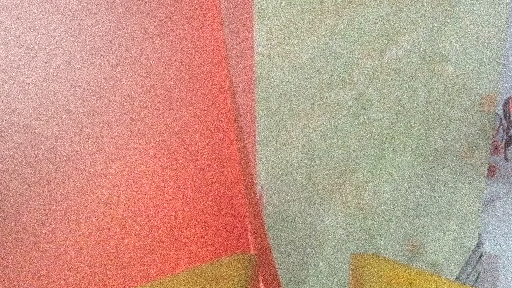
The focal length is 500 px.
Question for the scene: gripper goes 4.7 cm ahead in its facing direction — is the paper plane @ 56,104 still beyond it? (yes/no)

no

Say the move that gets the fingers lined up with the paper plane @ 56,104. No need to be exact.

left 5 cm and up 2 cm

